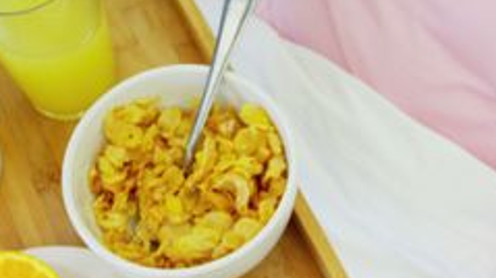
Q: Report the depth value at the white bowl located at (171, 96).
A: Roughly 24.3 inches.
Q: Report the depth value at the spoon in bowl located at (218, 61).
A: Roughly 23.5 inches.
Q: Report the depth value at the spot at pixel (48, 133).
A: Roughly 26.0 inches.
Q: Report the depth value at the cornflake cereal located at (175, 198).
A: Roughly 23.2 inches.
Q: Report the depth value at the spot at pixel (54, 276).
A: Roughly 22.9 inches.
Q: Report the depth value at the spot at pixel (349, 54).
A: Roughly 30.3 inches.
